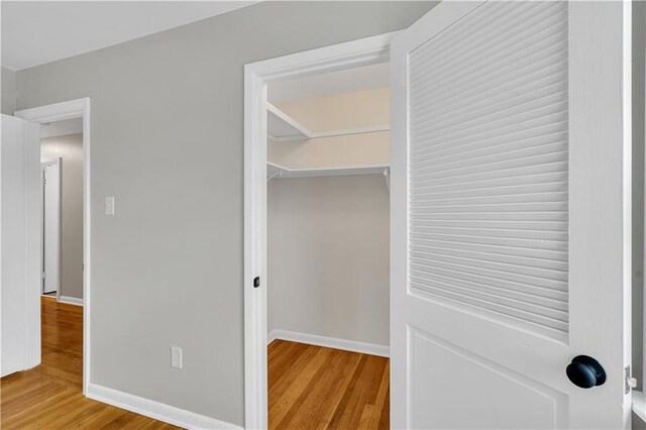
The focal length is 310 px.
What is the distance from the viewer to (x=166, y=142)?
1.86 m

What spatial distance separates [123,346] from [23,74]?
86.8 inches

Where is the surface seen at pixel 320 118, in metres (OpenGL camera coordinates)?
(-0.02, 0.88, -2.85)

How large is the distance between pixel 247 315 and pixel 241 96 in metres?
1.17

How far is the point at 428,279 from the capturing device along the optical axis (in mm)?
1165

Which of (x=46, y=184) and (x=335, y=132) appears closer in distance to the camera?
(x=335, y=132)

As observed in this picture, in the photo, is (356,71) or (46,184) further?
(46,184)

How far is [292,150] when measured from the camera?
2904 millimetres

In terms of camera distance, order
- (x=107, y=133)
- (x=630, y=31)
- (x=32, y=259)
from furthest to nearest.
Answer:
(x=32, y=259) > (x=107, y=133) > (x=630, y=31)

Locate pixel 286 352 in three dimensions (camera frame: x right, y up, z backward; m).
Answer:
(-0.32, -1.21, -2.74)

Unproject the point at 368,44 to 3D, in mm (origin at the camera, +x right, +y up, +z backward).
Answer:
(210, 776, -1425)

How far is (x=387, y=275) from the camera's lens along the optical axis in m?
2.62

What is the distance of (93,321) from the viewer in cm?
208

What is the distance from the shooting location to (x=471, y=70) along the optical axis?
39.7 inches

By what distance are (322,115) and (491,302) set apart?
228 cm

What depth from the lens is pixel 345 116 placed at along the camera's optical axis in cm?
276

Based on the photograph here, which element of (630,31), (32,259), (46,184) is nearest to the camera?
(630,31)

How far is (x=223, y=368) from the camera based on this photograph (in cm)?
173

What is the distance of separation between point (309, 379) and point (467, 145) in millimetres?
2020

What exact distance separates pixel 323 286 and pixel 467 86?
2.18m

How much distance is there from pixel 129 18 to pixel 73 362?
265cm

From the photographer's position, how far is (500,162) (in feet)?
3.04

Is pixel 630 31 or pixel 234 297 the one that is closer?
pixel 630 31
